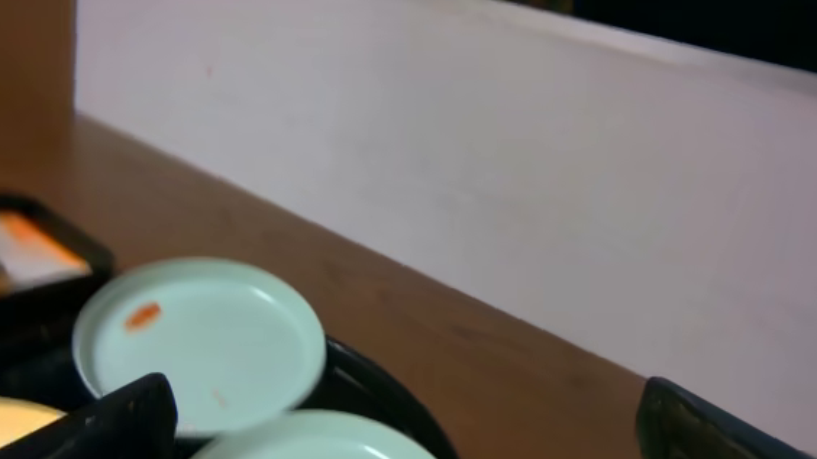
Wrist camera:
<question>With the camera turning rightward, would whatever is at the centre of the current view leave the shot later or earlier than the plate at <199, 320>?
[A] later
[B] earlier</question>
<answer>A</answer>
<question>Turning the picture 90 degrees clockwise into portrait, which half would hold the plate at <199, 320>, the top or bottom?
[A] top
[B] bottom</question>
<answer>A</answer>
